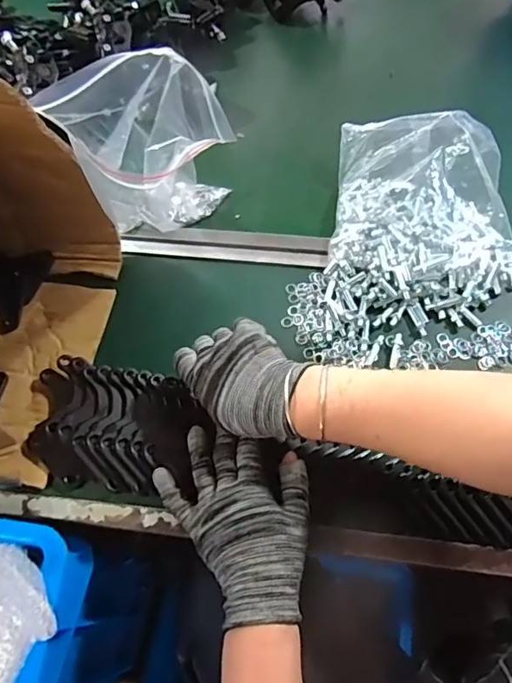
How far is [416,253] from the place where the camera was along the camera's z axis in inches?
20.83

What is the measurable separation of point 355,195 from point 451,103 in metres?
0.264

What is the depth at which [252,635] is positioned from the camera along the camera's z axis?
0.378 metres

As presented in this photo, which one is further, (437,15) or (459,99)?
(437,15)

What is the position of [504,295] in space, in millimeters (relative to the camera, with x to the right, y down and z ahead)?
(264, -49, 527)

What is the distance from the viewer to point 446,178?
1.754ft

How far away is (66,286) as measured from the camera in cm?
59.2

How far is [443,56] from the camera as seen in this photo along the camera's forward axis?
737mm

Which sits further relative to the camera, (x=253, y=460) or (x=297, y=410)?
(x=253, y=460)

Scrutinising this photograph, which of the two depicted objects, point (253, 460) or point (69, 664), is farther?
point (69, 664)

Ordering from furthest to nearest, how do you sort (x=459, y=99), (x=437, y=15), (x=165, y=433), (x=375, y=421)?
(x=437, y=15) > (x=459, y=99) > (x=165, y=433) > (x=375, y=421)

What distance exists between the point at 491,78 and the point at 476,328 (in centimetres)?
44.4

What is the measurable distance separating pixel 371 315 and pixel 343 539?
21.7 cm

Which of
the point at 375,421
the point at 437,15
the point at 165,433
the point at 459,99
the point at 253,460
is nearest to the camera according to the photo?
the point at 375,421

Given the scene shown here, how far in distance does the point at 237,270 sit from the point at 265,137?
245 millimetres

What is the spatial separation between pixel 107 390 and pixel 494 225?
43.6cm

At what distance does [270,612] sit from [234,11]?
81.7 cm

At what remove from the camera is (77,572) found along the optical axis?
50.1cm

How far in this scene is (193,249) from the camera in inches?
23.73

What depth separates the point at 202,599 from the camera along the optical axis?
0.443 metres

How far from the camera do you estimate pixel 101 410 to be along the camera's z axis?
0.513m

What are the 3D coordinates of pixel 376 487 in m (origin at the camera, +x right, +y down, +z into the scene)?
(0.106, 0.128, 0.455)

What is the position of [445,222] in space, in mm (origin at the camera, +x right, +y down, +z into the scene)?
(207, -130, 544)
